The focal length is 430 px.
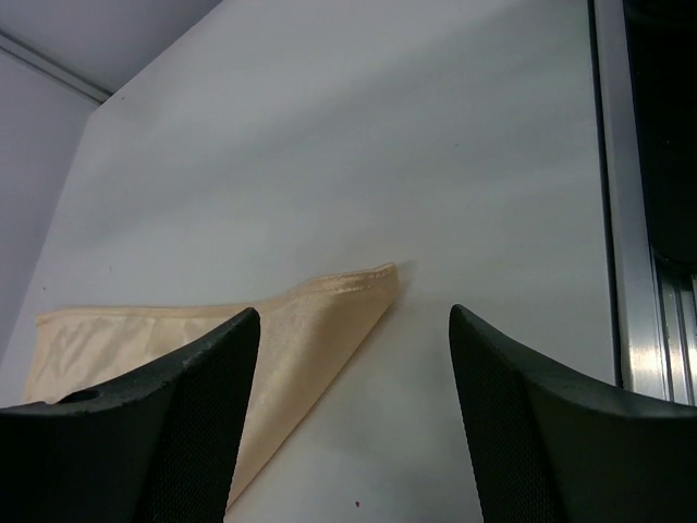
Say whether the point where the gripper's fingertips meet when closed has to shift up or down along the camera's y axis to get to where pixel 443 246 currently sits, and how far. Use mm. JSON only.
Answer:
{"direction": "up", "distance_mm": 26}

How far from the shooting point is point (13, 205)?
60.7cm

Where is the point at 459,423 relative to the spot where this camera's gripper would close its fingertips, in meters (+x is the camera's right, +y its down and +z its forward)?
(0.040, 0.039, 0.005)

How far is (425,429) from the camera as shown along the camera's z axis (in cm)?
16.2

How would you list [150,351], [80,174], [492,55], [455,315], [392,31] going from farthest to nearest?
1. [80,174]
2. [150,351]
3. [392,31]
4. [492,55]
5. [455,315]

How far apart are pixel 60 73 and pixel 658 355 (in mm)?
837

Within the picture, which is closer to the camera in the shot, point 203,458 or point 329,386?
point 203,458

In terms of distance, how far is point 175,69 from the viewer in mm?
477

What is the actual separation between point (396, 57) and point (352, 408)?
189 mm

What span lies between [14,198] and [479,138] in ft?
2.268

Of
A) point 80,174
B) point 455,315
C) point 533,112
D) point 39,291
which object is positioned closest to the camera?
point 455,315

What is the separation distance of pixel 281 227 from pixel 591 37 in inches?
7.04

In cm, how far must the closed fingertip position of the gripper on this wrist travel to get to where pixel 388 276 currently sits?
3.2

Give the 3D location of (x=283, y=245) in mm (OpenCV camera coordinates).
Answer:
(-42, -10, 252)

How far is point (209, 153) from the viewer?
0.354m

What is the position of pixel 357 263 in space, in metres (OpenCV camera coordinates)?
(0.002, 0.000, 0.210)

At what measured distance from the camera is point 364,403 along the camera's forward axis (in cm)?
18.3

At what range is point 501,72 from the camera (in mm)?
191

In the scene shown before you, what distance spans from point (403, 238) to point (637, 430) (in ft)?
0.495

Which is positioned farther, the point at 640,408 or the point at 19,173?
the point at 19,173

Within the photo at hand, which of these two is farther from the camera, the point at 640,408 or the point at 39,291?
the point at 39,291

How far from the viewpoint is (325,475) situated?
0.603ft

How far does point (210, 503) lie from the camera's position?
0.100 metres

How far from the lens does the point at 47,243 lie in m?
0.595

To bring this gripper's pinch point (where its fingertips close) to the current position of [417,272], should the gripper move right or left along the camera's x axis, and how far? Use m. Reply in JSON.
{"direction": "right", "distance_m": 0.029}

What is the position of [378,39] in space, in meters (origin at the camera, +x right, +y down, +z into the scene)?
(0.014, -0.135, 0.256)

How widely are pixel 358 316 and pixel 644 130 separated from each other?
0.121m
